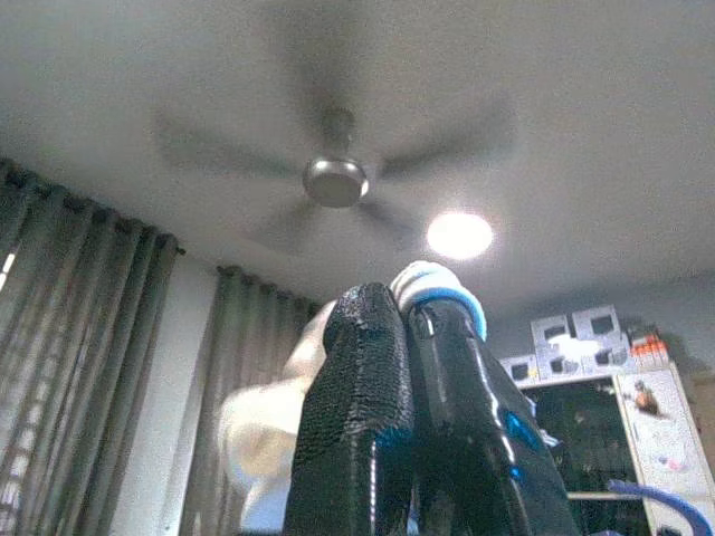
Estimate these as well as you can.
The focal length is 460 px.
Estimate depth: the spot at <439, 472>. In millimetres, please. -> 61 millimetres.
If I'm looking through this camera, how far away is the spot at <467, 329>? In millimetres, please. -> 76 millimetres.
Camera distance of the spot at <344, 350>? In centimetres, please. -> 6.9 centimetres.
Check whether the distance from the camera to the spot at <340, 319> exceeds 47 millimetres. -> Yes.
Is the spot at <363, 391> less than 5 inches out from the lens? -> Yes.
